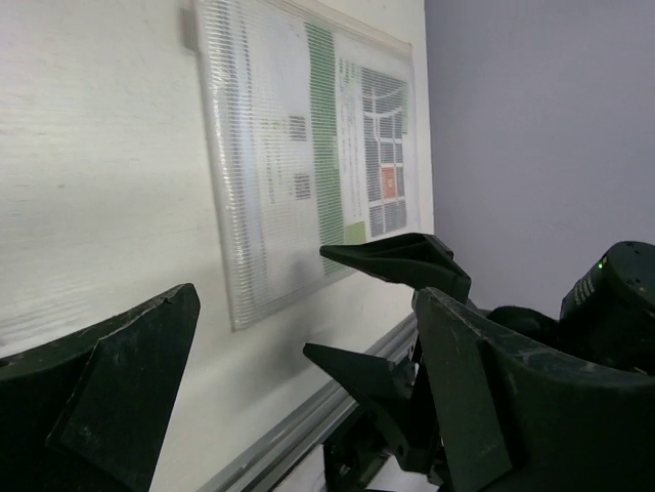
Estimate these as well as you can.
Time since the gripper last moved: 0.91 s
Q1. I need the actual distance from the surface at (388, 110) to the surface at (257, 92), not the on-screen one. Use mm.
A1. 211 mm

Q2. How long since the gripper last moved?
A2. The gripper last moved 0.91 s ago.

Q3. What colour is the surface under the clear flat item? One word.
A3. White

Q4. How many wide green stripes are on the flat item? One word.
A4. One

Q5. If you stretched a string from the surface at (637, 51) straight to the spot at (297, 144), how long would it be? Use mm.
A5. 448 mm

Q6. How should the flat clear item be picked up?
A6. Grip it gently by an edge so that it doesn't bend or slip.

